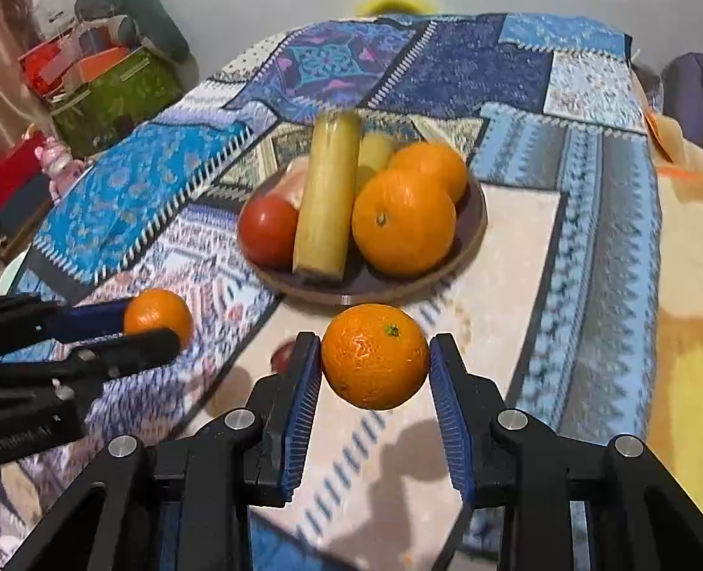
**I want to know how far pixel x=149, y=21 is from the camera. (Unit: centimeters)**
Pixel x=149, y=21 is at a depth of 114.3cm.

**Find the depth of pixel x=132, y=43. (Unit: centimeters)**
From the lens, pixel x=132, y=43 is about 119.2cm away.

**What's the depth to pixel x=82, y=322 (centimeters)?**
Looking through the camera, pixel x=82, y=322 is about 16.8cm away.

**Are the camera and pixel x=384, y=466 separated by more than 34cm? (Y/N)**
N

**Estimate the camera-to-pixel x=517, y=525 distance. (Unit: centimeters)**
Pixel x=517, y=525 is at a depth of 5.2cm.

